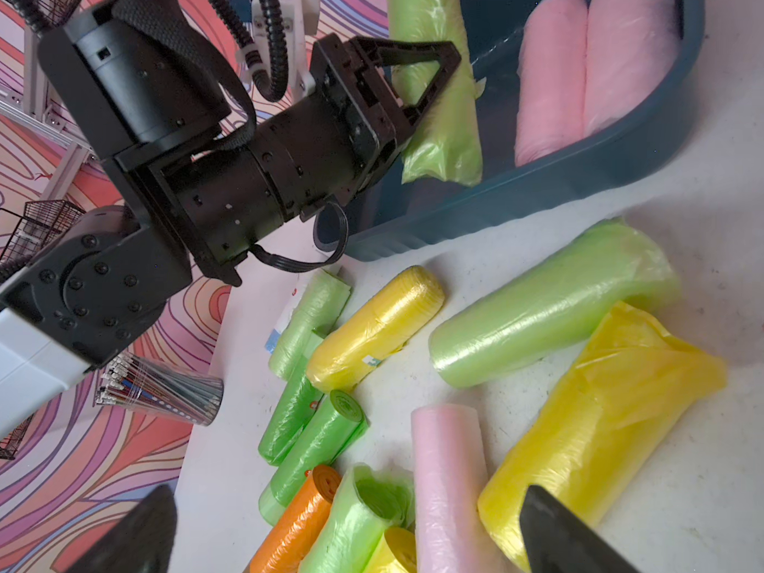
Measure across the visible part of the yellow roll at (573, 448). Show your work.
True size: about 13.7 cm
Opposite edges: (491, 537), (676, 338)
Apparent size = sqrt((676 - 491)^2 + (537 - 338)^2) = 272 px
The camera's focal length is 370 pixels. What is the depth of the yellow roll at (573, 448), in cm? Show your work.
Depth = focal length * true size / apparent size = 370 * 13.7 / 272 = 18.6 cm
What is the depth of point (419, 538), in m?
0.243
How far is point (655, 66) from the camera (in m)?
0.224
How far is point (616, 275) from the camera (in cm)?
20.7
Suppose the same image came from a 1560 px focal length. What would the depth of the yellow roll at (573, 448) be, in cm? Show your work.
Depth = focal length * true size / apparent size = 1560 * 13.7 / 272 = 78.6 cm
